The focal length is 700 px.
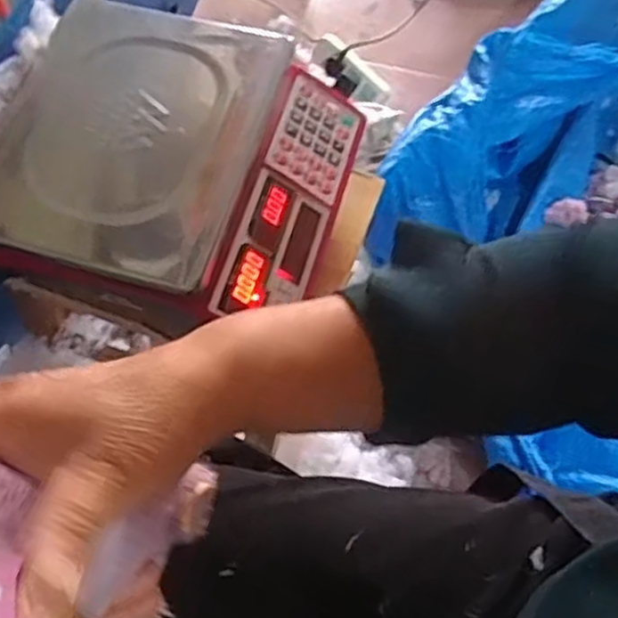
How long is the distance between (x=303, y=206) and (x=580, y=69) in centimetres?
89.1

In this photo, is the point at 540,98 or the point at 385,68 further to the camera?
the point at 385,68

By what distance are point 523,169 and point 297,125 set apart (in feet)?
2.355

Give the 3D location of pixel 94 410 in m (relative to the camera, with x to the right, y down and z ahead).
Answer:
(-0.076, 0.036, 0.240)

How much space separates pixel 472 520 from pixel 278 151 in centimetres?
37.1

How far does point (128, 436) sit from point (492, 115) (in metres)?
1.176

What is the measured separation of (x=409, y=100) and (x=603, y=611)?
1340 mm

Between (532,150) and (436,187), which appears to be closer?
(436,187)

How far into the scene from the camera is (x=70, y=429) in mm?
233

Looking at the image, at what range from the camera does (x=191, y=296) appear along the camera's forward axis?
0.557 meters

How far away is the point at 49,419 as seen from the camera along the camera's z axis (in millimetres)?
234

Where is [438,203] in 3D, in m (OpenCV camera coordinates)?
(0.194, -0.159, 1.144)

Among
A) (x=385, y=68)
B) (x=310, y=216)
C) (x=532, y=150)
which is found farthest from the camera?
(x=385, y=68)

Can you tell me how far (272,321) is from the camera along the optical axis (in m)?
0.297

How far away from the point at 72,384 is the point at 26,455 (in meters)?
0.031

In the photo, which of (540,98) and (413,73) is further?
(413,73)

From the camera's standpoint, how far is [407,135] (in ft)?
4.184

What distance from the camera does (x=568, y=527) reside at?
457 millimetres

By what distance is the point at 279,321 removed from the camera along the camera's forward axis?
29.7 cm

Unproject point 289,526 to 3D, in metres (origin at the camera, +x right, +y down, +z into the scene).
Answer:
(-0.013, 0.141, 0.447)

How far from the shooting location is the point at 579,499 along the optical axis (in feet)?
1.621

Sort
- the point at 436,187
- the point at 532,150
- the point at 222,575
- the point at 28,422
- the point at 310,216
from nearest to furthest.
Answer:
the point at 28,422 < the point at 222,575 < the point at 310,216 < the point at 436,187 < the point at 532,150

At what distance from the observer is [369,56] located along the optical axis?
1452 millimetres
